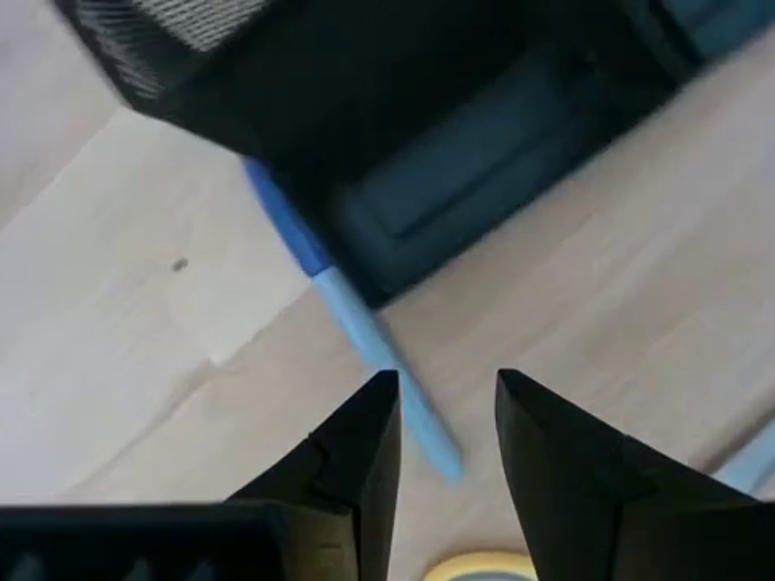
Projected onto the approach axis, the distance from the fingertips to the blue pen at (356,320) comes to 7.2 centimeters.
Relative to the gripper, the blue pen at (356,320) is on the left.
